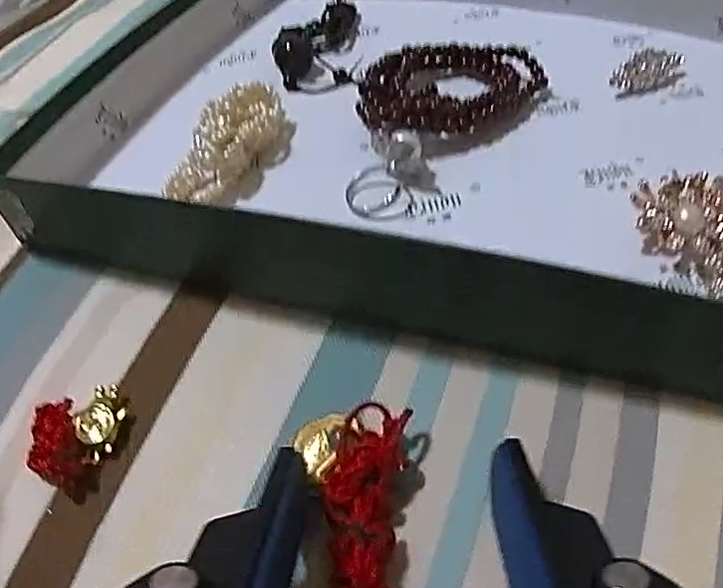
How far into the scene is the smaller red-and-gold charm at (82, 430), counting from the camera? 14 centimeters
Guess how far the surface at (669, 185) is from the lens. 17 centimeters
Does the gap between the lens and the surface at (282, 78) exceed 40 centimeters? no
Who's farther from the camera here, the surface at (98, 495) or the surface at (502, 587)? the surface at (98, 495)
What's the distance to the surface at (605, 393) from the camera position? 13 centimeters
farther from camera: the surface at (621, 9) or the surface at (450, 316)? the surface at (621, 9)
Distance of the smaller red-and-gold charm at (82, 430) relative to the surface at (282, 78)? 17 centimeters
